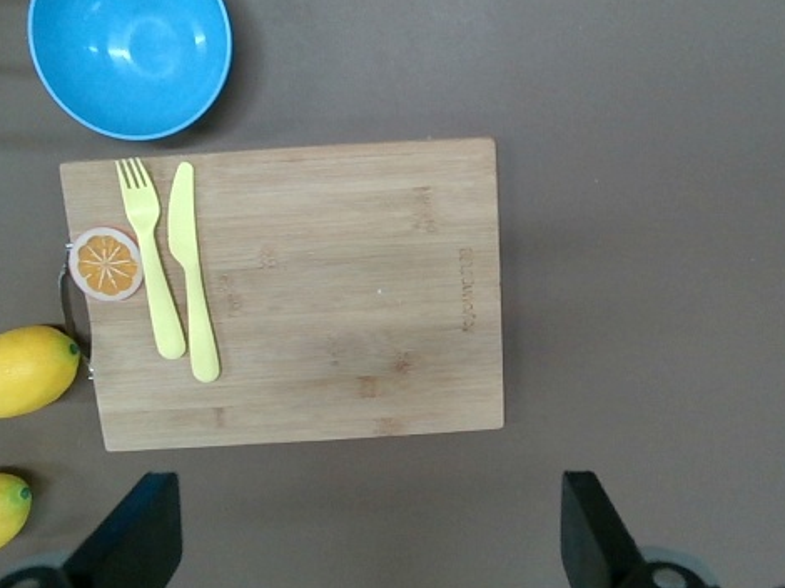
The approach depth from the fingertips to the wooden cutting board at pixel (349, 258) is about 0.342 meters.
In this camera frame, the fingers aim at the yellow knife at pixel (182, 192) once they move up.
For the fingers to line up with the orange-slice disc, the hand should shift 0.226 meters to the left.
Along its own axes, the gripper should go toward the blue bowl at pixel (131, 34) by 0.193 meters to the left and 0.184 meters up.
